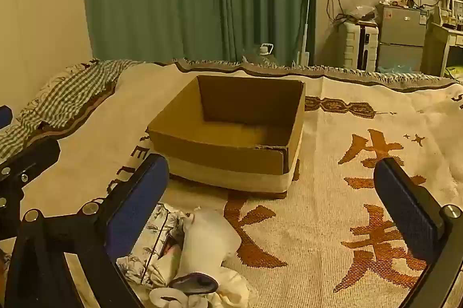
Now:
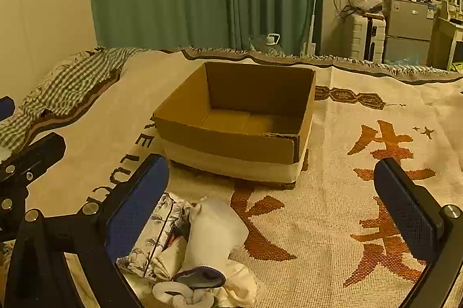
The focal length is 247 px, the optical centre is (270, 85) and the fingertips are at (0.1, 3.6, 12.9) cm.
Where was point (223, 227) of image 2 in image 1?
[217, 236]
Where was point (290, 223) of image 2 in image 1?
[282, 232]
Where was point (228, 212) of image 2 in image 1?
[221, 221]
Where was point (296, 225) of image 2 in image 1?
[287, 233]
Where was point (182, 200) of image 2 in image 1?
[177, 210]
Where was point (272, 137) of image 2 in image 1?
[262, 149]
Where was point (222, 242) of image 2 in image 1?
[215, 250]
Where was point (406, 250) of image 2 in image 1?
[396, 255]
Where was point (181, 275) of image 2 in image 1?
[176, 281]
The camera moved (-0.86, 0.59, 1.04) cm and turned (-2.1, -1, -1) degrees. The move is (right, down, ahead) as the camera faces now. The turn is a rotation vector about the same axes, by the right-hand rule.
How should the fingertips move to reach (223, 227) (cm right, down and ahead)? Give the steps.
Same point in image 1: (217, 236)
Lens distortion: too large to triangulate
Depth by eye ≈ 22.1 cm
Right of the camera ≈ -4.9 cm
Down from the camera ≈ 14.8 cm
From the fingertips = (right, down, depth) - fingertips = (-4.9, 14.8, 22.1) - (0.1, 3.6, 12.9) = (-5.0, 11.2, 9.2) cm
Between the fingers? no
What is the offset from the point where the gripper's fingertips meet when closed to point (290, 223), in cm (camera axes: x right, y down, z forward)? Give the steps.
Same point in image 1: (282, 232)
Lens distortion: too large to triangulate
Depth by eye ≈ 27.7 cm
Right of the camera ≈ 2.5 cm
Down from the camera ≈ 17.5 cm
From the fingertips = (right, down, depth) - fingertips = (2.5, 17.5, 27.7) - (0.1, 3.6, 12.9) = (2.4, 13.9, 14.8) cm
Between the fingers? no
